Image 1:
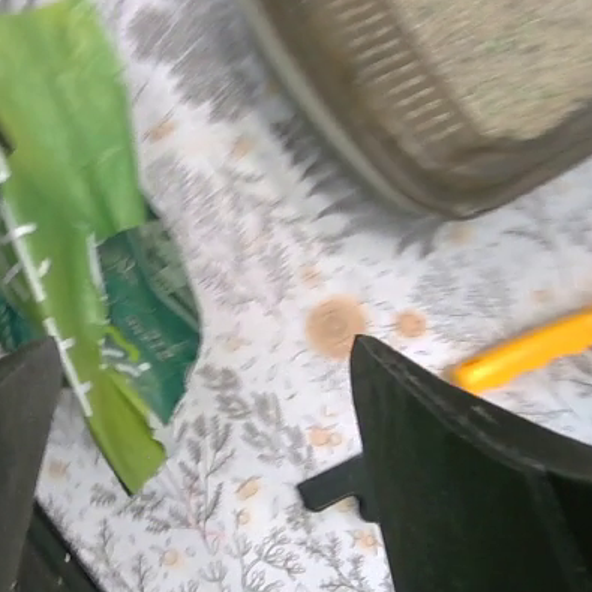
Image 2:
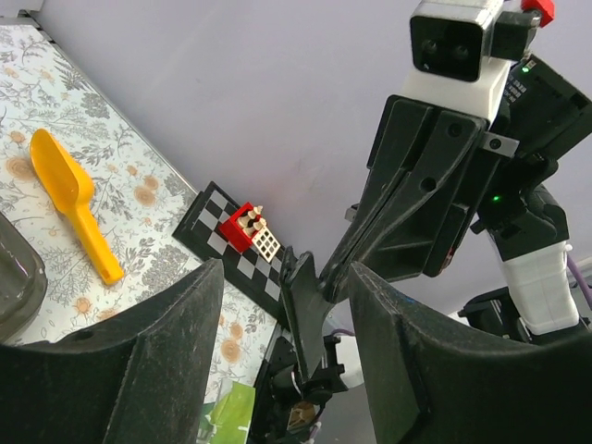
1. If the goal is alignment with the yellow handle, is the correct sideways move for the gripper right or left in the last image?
Left
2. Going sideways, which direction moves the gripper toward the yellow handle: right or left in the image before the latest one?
Right
